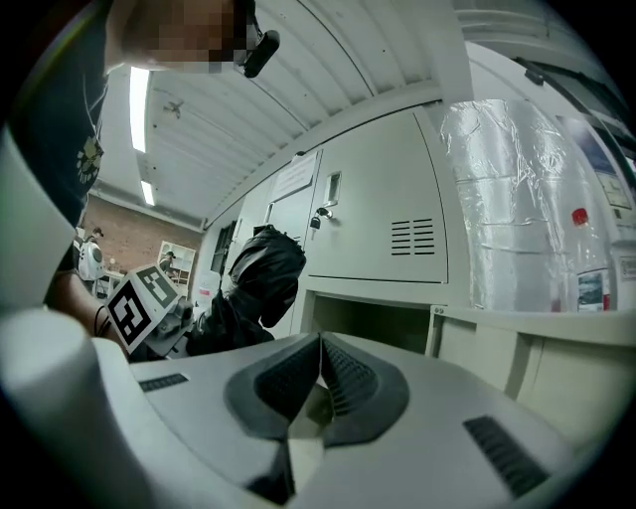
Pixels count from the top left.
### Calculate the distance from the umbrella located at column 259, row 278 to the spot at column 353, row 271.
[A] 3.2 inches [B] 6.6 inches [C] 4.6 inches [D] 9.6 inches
B

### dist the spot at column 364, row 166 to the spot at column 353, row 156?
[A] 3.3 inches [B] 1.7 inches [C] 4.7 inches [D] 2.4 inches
D

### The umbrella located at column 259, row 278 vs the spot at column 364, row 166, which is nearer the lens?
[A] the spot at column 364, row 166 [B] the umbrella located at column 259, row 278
B

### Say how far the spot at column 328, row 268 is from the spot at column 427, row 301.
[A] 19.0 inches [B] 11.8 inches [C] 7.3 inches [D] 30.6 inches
C

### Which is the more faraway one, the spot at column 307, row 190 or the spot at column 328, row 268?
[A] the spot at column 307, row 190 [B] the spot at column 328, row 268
A

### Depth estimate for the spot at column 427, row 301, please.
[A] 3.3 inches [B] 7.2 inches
B

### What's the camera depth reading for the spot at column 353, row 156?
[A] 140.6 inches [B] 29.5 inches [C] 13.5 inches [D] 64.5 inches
C

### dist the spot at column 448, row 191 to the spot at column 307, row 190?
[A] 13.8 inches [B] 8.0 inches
A

